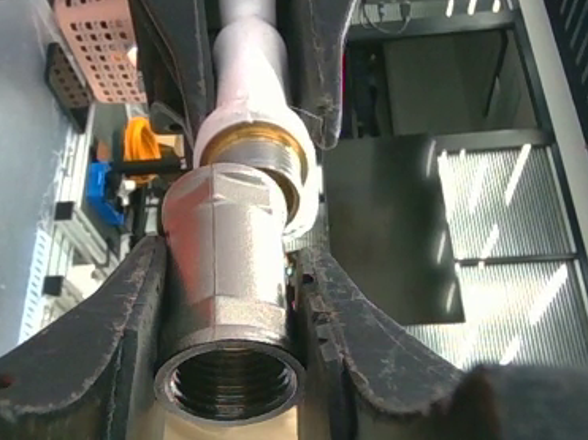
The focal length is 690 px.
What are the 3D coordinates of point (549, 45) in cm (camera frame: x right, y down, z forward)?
(165.0, -114.5, 451.8)

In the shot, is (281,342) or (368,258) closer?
(281,342)

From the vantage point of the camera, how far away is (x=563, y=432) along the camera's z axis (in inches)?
1.36

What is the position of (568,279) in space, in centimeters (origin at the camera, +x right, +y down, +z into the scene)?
(156.6, 33.3, 410.3)

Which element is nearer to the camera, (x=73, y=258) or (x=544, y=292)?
(x=73, y=258)

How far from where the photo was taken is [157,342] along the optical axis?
0.11 m

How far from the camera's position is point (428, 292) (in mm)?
3948

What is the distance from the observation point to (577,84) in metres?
4.41

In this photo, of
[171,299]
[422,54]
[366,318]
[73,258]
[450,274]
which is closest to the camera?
[366,318]

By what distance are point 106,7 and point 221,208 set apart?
2.931 feet

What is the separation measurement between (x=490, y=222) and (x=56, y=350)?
4.35 meters

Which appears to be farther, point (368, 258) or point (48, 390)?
point (368, 258)

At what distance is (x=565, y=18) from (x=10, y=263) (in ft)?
14.38

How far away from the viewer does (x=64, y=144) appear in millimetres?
990

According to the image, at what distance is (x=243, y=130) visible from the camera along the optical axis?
0.519ft

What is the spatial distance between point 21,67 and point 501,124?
403.0 cm

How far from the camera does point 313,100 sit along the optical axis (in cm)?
18.0

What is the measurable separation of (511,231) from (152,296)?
4330 mm

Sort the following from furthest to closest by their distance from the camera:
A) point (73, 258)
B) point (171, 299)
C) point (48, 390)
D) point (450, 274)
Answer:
point (450, 274) → point (73, 258) → point (171, 299) → point (48, 390)

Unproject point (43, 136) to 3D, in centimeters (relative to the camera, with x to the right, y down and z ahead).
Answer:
(-34.8, -11.6, 92.0)

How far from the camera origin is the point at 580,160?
14.053ft

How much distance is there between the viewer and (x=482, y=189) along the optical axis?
4324mm

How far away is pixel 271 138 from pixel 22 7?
835 mm
